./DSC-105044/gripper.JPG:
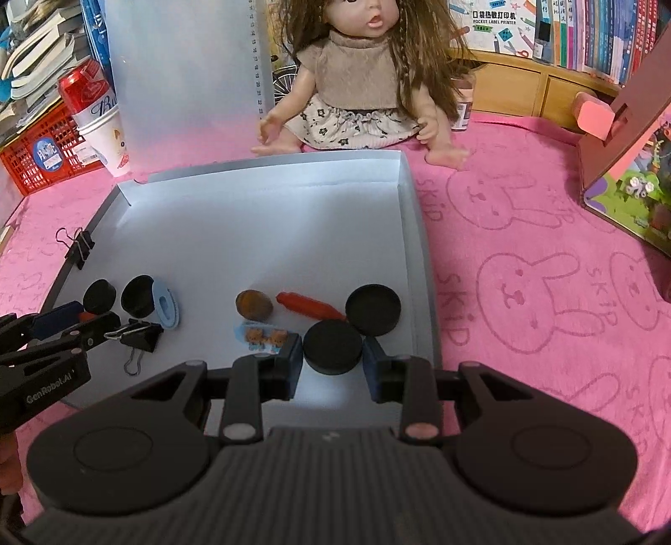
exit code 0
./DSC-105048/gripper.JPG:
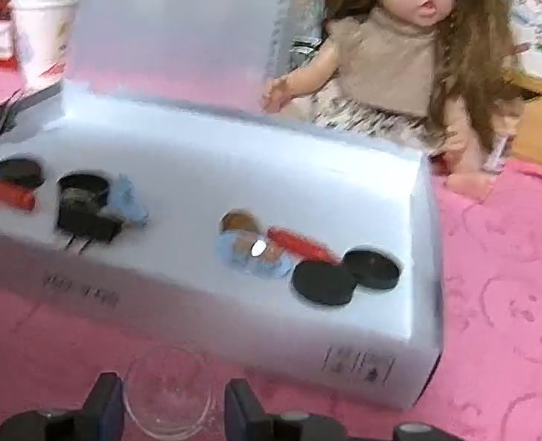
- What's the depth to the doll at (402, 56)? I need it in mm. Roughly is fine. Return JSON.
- {"value_mm": 452}
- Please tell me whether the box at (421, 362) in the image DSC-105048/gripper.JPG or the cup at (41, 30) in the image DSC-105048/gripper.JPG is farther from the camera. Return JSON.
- {"value": "cup"}
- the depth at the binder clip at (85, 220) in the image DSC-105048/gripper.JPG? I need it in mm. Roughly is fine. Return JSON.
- {"value_mm": 287}
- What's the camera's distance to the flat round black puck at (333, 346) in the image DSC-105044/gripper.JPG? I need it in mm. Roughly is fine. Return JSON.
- {"value_mm": 164}
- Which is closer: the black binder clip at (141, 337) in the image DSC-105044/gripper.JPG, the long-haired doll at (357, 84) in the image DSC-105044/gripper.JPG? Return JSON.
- {"value": "black binder clip"}
